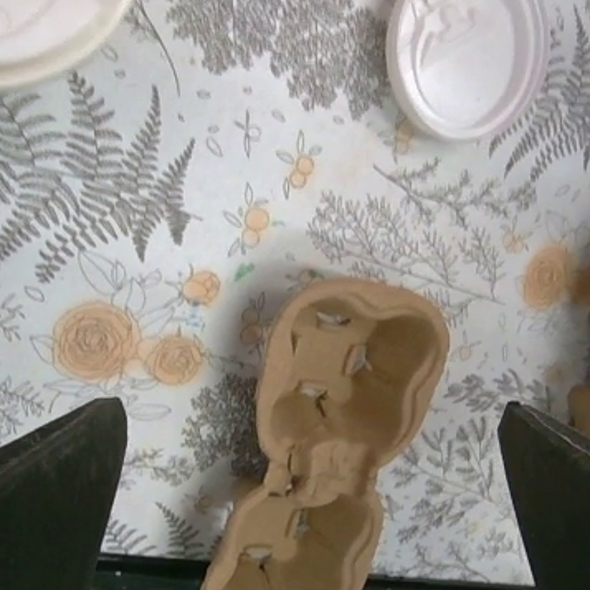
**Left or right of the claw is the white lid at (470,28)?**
That's right.

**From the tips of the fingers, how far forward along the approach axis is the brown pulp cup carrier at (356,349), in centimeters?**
Around 15.2 cm forward.

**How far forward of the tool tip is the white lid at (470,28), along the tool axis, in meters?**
Still 0.253 m.

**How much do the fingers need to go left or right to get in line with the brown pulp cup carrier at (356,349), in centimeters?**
That's 2.1 cm right.

